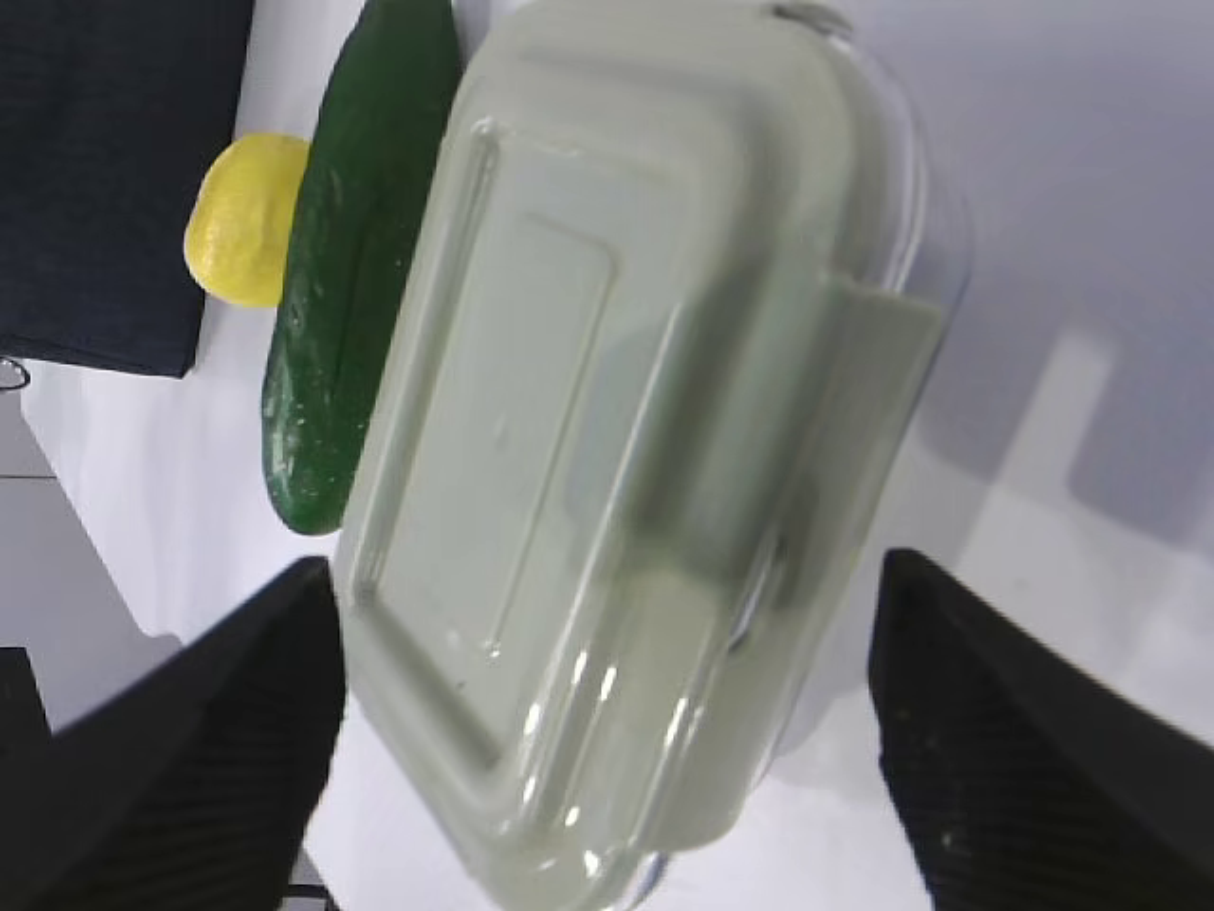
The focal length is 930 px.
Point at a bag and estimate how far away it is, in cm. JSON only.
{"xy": [120, 90], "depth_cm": 38.0}
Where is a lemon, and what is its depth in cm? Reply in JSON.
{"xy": [238, 232], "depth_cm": 32.4}
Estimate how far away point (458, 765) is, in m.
0.151
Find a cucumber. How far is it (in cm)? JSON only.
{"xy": [393, 80], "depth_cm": 25.5}
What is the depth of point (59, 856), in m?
0.061
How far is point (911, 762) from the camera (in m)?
0.106
